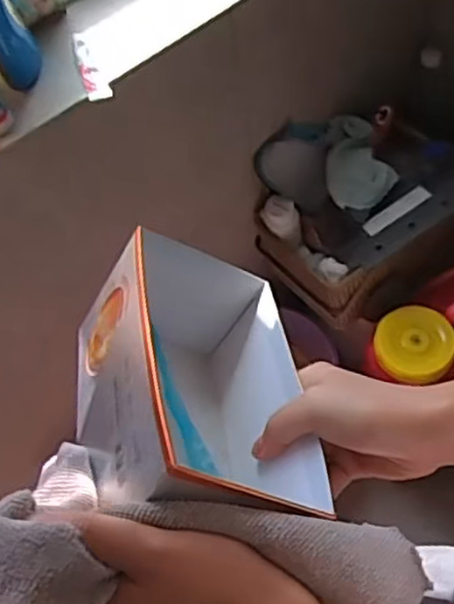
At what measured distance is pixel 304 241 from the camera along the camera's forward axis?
1142 mm

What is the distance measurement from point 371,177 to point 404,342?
255 millimetres

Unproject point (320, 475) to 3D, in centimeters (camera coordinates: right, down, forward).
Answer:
(5.1, 9.4, 36.2)

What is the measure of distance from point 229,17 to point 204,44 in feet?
0.175

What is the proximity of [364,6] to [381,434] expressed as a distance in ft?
2.669

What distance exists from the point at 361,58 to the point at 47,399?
2.308ft

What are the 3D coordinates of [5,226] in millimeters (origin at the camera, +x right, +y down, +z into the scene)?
(-288, -95, 965)

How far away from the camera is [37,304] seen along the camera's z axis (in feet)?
3.420

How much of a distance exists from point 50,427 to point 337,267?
20.20 inches

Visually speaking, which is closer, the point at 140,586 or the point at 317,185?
the point at 140,586

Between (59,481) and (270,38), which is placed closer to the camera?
(59,481)

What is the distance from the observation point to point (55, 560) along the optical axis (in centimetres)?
26.9

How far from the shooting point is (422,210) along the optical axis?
3.426 ft

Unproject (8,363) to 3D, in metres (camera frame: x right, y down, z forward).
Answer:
(-0.315, 0.093, 1.046)

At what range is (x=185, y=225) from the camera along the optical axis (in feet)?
3.574

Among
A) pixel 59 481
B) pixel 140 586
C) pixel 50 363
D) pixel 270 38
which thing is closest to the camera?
pixel 140 586

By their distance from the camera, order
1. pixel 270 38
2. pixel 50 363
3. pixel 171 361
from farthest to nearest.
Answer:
pixel 50 363
pixel 270 38
pixel 171 361

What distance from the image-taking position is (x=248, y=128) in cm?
101.0

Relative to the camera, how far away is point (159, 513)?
296 mm

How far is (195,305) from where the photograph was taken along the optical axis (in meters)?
0.460

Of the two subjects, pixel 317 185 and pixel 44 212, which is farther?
pixel 317 185

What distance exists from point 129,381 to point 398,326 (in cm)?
76.4

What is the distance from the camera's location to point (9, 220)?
96.2cm
